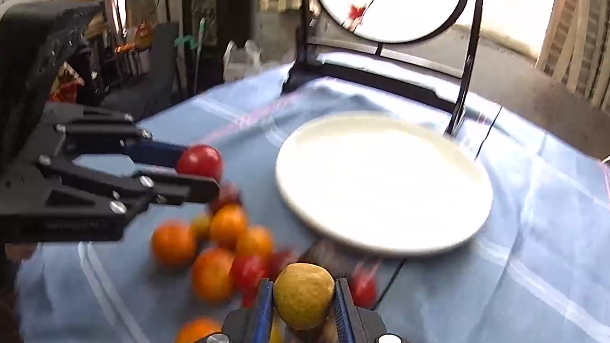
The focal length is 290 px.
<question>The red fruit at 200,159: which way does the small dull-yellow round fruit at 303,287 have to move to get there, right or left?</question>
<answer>left</answer>
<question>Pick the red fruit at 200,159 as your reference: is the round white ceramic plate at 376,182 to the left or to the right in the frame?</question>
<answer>right</answer>
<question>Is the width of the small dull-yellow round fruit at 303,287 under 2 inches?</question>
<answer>yes</answer>
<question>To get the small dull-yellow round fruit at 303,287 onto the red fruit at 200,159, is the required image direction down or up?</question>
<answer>up</answer>
